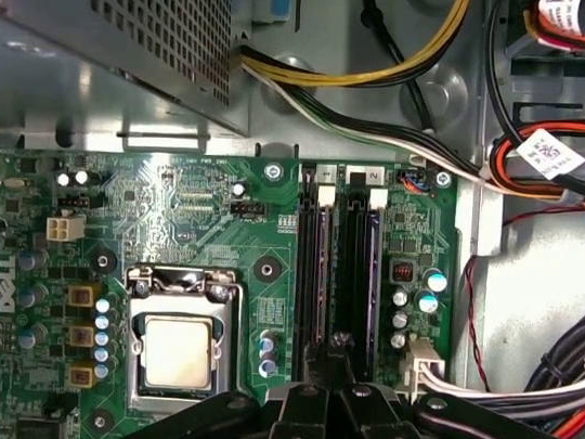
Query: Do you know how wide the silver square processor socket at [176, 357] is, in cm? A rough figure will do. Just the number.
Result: 3
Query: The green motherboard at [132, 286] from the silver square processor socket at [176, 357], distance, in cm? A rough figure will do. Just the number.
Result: 4
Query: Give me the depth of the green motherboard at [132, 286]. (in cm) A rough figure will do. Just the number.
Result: 19
